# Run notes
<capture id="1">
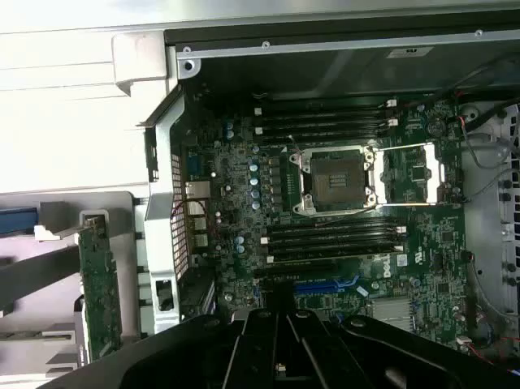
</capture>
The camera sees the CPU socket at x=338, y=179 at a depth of 35 cm.
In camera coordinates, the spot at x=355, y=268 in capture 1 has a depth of 36 cm.
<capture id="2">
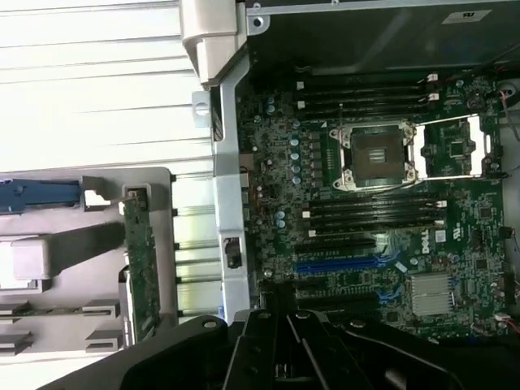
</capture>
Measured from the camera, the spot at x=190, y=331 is 10 cm away.
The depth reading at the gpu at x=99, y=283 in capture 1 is 31 cm.
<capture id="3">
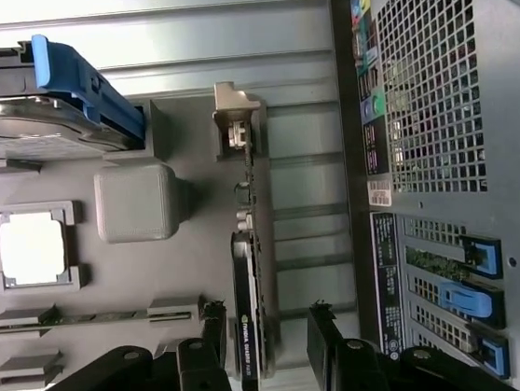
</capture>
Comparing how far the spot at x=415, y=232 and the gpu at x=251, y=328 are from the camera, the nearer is the gpu at x=251, y=328.
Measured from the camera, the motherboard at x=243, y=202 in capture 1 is 35 cm away.
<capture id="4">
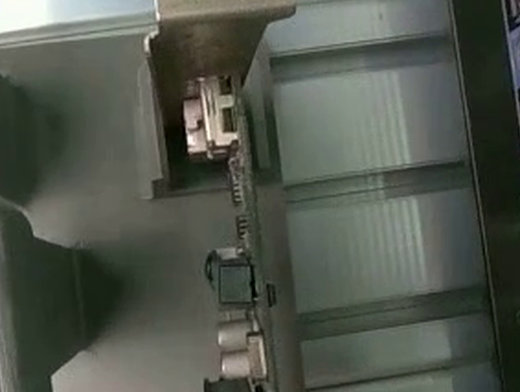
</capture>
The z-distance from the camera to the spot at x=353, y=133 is 23 cm.
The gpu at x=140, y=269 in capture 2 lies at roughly 31 cm from the camera.
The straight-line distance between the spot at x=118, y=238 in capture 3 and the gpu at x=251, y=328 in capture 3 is 10 cm.
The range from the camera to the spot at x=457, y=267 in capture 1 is 36 cm.
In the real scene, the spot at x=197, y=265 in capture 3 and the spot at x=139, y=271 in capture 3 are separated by 4 cm, point to point.
